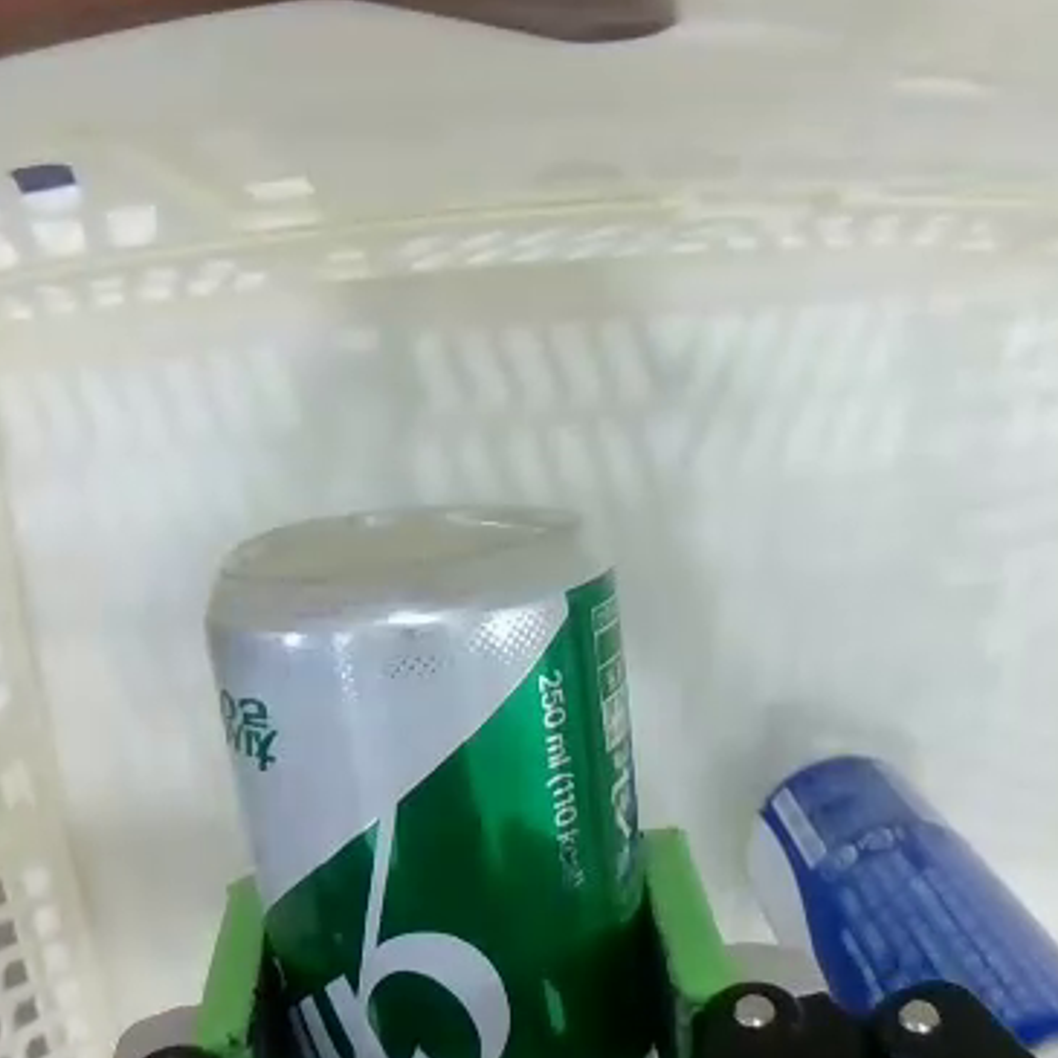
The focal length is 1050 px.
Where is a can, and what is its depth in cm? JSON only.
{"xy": [418, 659], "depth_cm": 10.9}
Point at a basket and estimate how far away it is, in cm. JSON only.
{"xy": [766, 282], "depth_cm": 23.5}
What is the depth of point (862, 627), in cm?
25.2
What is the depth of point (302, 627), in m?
0.110
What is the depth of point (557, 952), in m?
0.114
